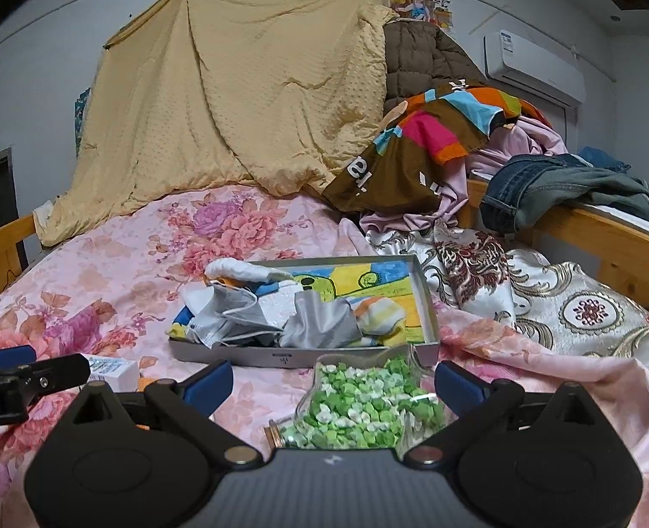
How far away does the shallow grey box lid at <262, 357> sit from the point where this was shot? Reply in plain English.
Roughly 355mm from the viewpoint.

What's the distance from my viewpoint to the white carton at <113, 369>? Reply in plain English.
It's about 295mm away.

Does the patterned cloth at <543, 305> fall at a range of less than 500mm from the camera?
yes

Is the separation between the striped yellow sock at <379, 316> and the camera under 600mm?
yes

